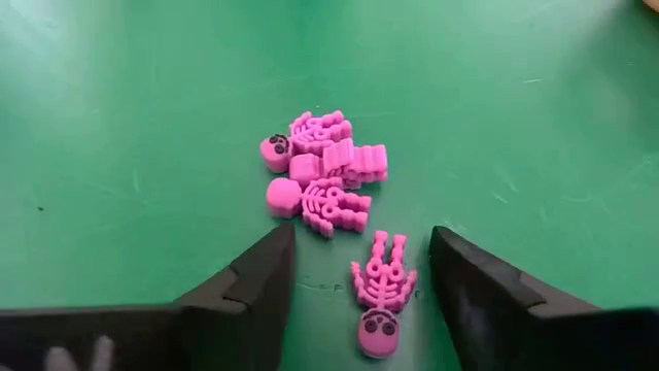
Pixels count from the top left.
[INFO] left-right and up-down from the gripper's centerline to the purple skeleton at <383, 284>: Right 0.5 cm, then down 0.5 cm.
